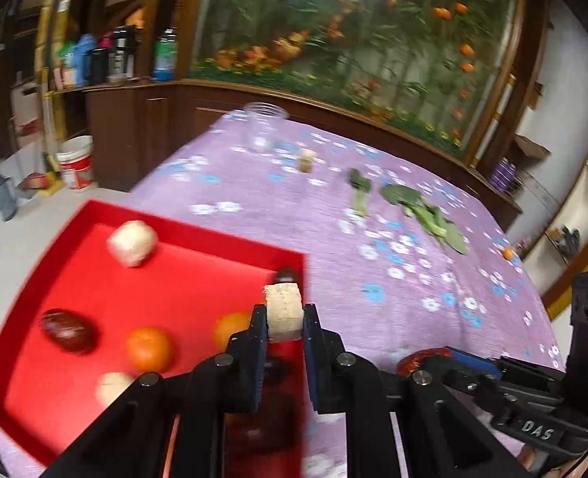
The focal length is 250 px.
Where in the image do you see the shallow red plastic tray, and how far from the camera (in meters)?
(85, 281), 0.160 meters

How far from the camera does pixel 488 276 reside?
0.366 meters

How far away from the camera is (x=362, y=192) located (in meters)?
0.421

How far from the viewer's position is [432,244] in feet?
1.226

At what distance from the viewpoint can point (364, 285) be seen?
0.882ft

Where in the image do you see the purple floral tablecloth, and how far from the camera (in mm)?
(387, 298), 262 mm

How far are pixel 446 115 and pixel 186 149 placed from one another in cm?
148.9

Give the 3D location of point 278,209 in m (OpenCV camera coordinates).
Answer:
(-0.020, -0.039, 0.328)

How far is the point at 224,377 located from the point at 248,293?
150 mm

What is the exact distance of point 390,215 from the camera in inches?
15.84

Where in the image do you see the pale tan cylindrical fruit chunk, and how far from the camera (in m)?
(282,311), 0.110 m

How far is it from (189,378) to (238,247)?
6.43 inches

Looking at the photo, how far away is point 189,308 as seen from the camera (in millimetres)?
187

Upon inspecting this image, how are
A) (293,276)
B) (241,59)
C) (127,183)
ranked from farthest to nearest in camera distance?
(127,183)
(241,59)
(293,276)

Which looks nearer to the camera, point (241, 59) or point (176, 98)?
point (241, 59)

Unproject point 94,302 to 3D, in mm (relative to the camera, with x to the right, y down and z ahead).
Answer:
(-167, 52, 153)

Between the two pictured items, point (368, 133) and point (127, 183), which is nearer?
point (368, 133)

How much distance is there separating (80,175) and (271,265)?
5.835ft

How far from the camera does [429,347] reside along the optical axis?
22.3cm

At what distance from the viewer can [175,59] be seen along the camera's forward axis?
0.961 metres
